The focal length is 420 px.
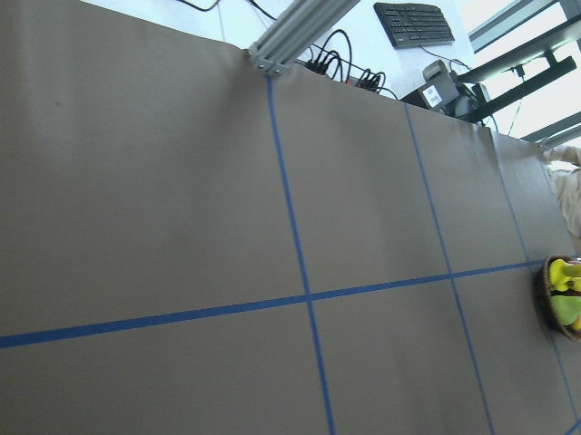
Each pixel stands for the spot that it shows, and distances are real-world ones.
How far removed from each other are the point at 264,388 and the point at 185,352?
4.47 inches

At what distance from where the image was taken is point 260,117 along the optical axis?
652mm

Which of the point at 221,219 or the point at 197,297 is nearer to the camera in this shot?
the point at 197,297

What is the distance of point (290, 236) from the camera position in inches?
24.19

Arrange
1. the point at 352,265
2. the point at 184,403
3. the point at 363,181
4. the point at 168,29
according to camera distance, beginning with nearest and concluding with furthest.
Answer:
the point at 184,403
the point at 168,29
the point at 352,265
the point at 363,181

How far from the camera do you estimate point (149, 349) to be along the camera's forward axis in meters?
0.44

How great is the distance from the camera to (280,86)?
2.300ft

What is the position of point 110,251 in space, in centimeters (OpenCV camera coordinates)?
(-19.1, 3.4, 44.8)

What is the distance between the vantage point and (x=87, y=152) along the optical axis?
46.5 cm

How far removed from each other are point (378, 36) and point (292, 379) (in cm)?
100.3

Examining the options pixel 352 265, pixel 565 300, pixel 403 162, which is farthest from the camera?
pixel 565 300

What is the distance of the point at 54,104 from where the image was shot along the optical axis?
0.46m

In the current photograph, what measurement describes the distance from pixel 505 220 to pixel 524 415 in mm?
473

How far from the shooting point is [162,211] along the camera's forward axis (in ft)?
1.64

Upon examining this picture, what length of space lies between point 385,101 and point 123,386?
29.10 inches

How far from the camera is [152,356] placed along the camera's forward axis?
44.2 cm

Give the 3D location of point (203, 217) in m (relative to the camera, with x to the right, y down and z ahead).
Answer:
(-0.110, -0.002, 0.533)

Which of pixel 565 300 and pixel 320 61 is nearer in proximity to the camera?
pixel 320 61

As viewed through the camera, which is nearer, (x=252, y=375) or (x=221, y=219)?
(x=252, y=375)

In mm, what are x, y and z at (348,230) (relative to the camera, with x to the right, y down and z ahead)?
(96, 19, 699)

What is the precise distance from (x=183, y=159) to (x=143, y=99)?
8.9 centimetres

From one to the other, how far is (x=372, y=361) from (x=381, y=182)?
1.089 feet

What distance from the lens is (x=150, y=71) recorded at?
21.68 inches
